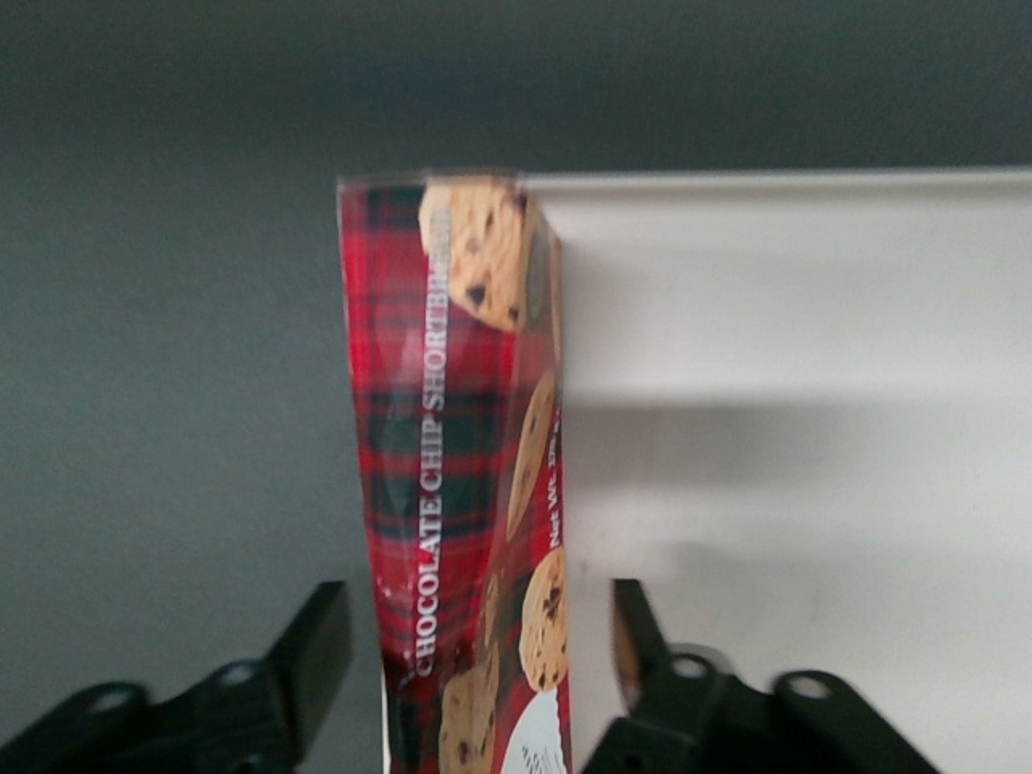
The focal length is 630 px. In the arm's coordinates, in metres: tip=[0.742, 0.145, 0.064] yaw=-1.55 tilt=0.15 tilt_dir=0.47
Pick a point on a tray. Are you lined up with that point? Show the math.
Tray: pixel (807, 484)
Where the gripper would land: (474, 595)
Error right in the picture ≈ 0.106 m
Error up in the picture ≈ 0.020 m
Picture right, in the arm's axes = (cos(yaw), sin(yaw)) = (cos(-1.55), sin(-1.55)) = (0.021, -1.000)
Picture up, in the arm's axes = (-sin(yaw), cos(yaw)) = (1.000, 0.021)
Move = error right × picture right + error up × picture up = 0.106 × (0.021, -1.000) + 0.020 × (1.000, 0.021) = (0.022, -0.106) m
Target = tip + move = (0.742, 0.145) + (0.022, -0.106) = (0.764, 0.039) m
Length of the move = √(0.022² + (-0.106)²) = 0.108 m
Lined up (within 0.02 m)? 0.108 ≥ 0.02, so no
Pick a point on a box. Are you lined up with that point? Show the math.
Box: pixel (460, 484)
Where the gripper would land: (474, 595)
Error right in the picture ≈ 0.005 m (as if seen from straight overhead; perspective puts the point's pixel left of the landing spot)
Error up in the picture ≈ 0.038 m
Picture right, in the arm's axes = (cos(yaw), sin(yaw)) = (cos(-1.55), sin(-1.55)) = (0.021, -1.000)
Picture up, in the arm's axes = (-sin(yaw), cos(yaw)) = (1.000, 0.021)
Move = error right × picture right + error up × picture up = 0.005 × (0.021, -1.000) + 0.038 × (1.000, 0.021) = (0.038, -0.004) m
Target = tip + move = (0.742, 0.145) + (0.038, -0.004) = (0.780, 0.141) m
Length of the move = √(0.038² + (-0.004)²) = 0.038 m
Lined up (within 0.02 m)? 0.038 ≥ 0.02, so no
